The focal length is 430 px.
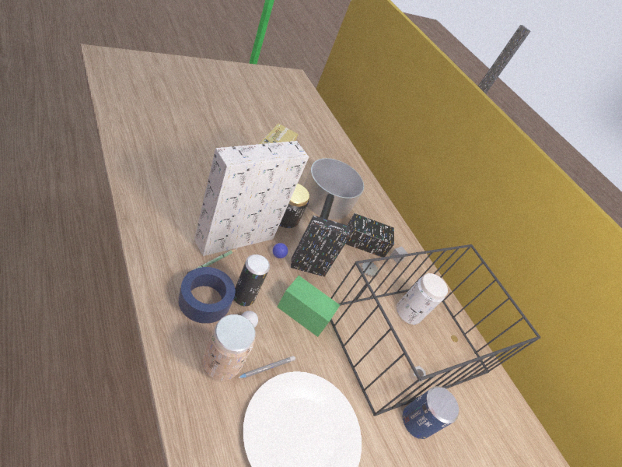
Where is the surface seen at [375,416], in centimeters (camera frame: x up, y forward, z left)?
(-38.8, 90.6, -13.7)

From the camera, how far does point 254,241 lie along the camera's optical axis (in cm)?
109.8

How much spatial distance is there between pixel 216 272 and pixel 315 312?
0.237 m

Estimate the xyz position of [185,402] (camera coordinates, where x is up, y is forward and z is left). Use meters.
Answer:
(-0.315, 0.796, 0.235)

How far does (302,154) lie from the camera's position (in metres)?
0.937

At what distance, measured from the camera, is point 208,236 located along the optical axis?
973mm

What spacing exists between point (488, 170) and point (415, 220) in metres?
0.336

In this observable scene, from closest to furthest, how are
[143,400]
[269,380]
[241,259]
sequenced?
[269,380], [241,259], [143,400]

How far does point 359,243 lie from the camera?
1212 millimetres

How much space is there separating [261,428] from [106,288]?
1271 mm

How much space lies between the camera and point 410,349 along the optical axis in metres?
1.059

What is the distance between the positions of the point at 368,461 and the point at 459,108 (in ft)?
3.298

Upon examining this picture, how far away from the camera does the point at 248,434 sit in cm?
78.4

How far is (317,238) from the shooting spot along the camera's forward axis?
3.314ft

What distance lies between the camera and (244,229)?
40.49 inches

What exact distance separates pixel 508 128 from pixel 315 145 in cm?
62.2

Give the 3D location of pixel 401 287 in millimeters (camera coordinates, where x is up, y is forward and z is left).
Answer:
(-145, 1141, -243)

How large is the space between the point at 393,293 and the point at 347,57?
1.068 metres

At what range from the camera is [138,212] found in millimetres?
1044

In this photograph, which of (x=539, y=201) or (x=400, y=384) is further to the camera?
(x=539, y=201)

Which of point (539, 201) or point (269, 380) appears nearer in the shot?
point (269, 380)

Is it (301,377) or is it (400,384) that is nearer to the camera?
(301,377)

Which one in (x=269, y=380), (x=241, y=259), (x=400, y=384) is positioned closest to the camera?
(x=269, y=380)
